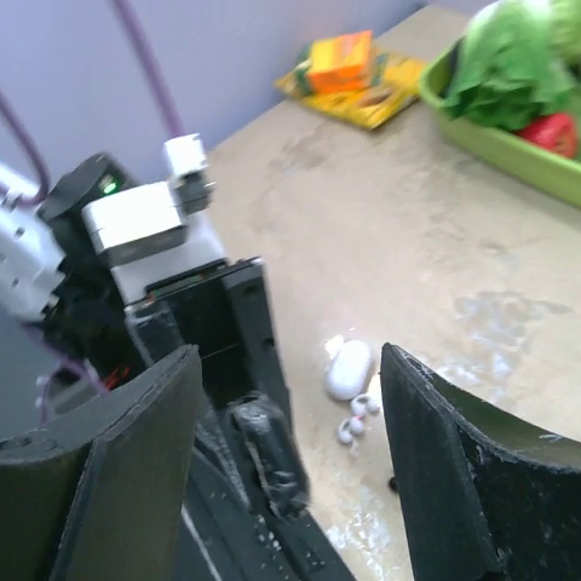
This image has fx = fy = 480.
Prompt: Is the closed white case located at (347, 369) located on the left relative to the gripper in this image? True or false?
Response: false

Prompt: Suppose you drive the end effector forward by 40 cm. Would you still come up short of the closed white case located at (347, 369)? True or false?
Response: false

